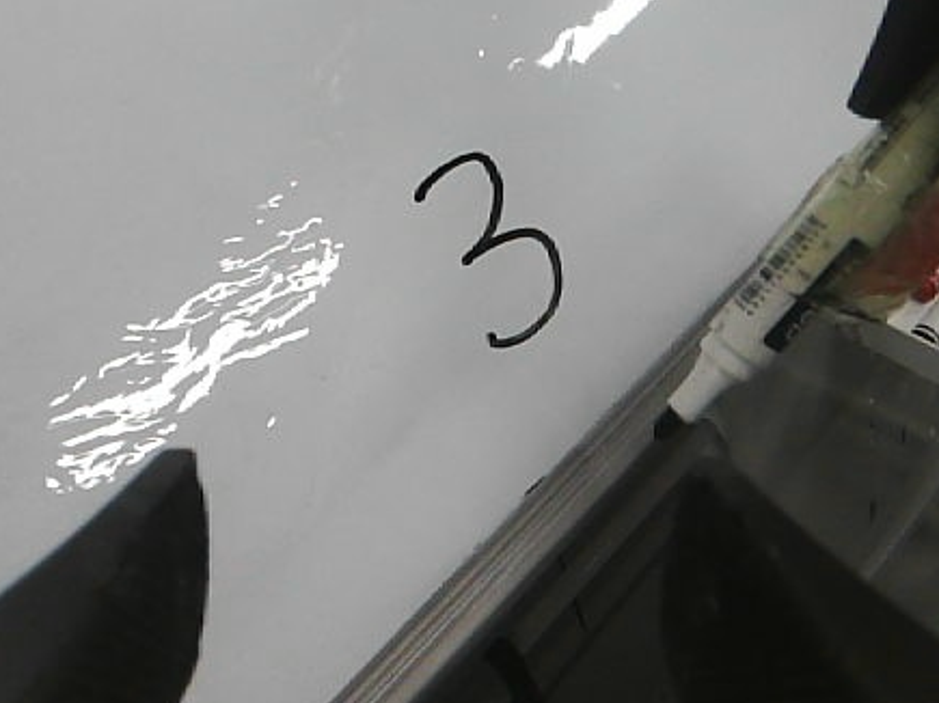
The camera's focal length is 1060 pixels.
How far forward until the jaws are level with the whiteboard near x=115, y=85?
215 mm.
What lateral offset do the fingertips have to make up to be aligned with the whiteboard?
Left: 93 mm.
